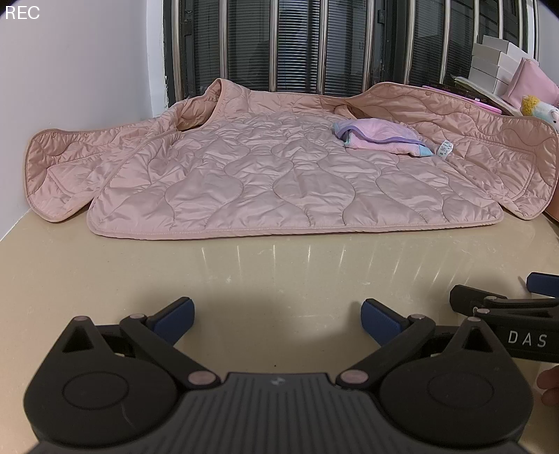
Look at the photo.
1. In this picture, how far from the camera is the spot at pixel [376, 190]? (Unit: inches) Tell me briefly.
10.8 inches from the camera.
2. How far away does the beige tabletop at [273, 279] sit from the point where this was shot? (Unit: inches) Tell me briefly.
It's about 7.0 inches away.
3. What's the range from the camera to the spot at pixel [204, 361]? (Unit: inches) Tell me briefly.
About 5.0 inches from the camera.
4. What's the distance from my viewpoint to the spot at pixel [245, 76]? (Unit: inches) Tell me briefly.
Approximately 24.6 inches.
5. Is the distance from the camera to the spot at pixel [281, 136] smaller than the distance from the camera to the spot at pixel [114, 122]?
yes
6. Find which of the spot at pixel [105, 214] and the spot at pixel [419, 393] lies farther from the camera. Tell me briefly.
The spot at pixel [105, 214].
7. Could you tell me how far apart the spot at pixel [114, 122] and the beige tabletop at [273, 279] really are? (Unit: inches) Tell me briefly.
Close to 24.0 inches.
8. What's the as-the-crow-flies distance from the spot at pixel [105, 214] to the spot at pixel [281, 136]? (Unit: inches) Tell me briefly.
approx 12.2 inches
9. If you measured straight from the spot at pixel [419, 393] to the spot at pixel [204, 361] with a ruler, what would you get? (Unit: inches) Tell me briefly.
Close to 4.5 inches.
